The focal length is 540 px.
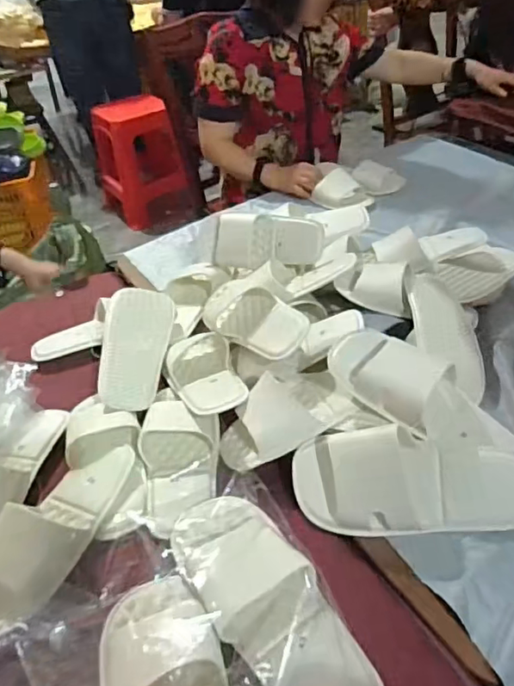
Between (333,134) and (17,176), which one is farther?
(17,176)

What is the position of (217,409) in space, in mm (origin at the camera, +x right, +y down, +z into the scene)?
(-50, 84, 706)

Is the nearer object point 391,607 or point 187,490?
point 391,607

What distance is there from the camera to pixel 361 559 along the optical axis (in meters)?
0.60

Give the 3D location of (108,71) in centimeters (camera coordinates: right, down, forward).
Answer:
(-61.1, -112.4, 219.7)

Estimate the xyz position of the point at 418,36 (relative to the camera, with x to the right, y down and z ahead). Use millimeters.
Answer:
(513, -973, 1622)

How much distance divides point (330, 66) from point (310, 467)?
3.207 feet

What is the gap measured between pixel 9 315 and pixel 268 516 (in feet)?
2.05

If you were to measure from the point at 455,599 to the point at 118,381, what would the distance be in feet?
1.58

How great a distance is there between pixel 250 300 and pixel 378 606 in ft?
1.43

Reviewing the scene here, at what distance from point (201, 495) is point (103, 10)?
2051mm

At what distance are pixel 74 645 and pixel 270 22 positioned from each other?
3.839ft

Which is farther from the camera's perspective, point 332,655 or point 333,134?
point 333,134

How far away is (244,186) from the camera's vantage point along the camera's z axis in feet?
4.28

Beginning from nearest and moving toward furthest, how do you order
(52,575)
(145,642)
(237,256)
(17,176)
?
(145,642) → (52,575) → (237,256) → (17,176)

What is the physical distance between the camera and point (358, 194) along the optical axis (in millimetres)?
1103

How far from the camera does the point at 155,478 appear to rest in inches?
27.30

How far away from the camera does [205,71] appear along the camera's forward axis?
3.771 feet

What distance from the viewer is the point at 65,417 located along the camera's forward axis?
2.541ft

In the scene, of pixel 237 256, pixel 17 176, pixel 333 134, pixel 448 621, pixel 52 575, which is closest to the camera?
pixel 448 621

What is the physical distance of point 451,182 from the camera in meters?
1.14

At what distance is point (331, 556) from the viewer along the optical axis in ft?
1.99

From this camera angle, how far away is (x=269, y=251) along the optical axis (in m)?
0.91
